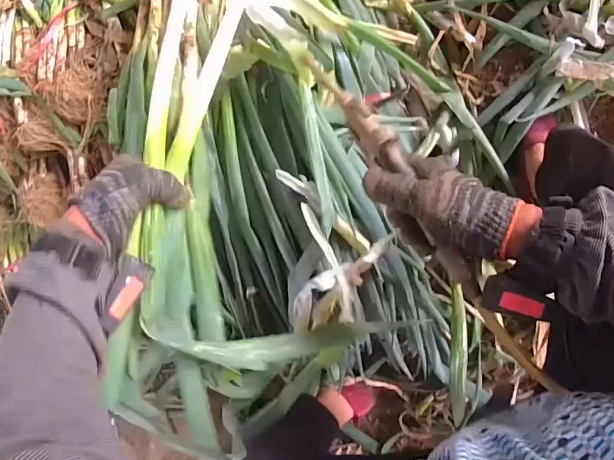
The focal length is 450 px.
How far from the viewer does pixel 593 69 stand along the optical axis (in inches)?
24.44

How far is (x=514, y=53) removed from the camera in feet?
2.430

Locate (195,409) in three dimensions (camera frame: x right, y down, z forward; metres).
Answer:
(-0.113, 0.186, 0.428)

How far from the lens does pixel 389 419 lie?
2.856 feet

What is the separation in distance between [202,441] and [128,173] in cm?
28.2

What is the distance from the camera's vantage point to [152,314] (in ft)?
1.314

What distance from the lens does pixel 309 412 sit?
2.286 ft

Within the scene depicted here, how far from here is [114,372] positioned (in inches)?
15.45

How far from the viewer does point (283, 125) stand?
0.677m

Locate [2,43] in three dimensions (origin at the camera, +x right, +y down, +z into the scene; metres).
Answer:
(-0.752, -0.459, 0.856)

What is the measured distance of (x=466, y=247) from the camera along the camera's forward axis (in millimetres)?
346

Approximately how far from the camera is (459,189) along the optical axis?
335mm

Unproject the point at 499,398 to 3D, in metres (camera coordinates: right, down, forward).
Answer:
(0.228, 0.200, 0.470)
